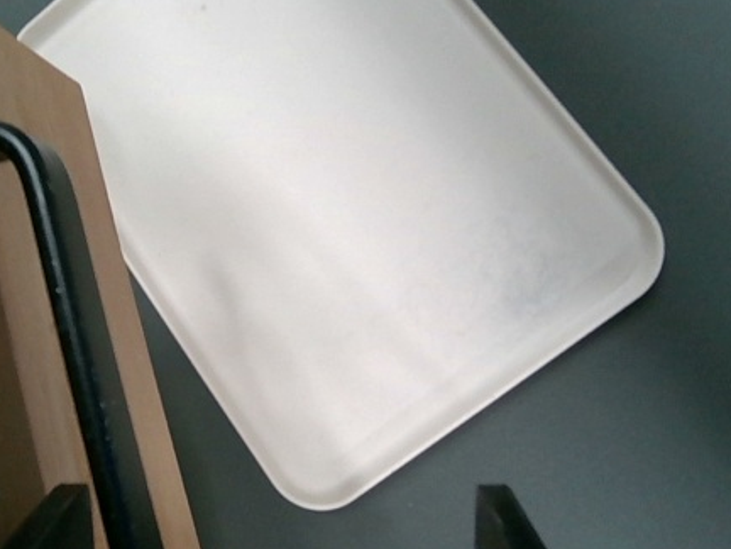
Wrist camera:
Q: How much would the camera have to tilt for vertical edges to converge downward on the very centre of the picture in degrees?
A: about 7°
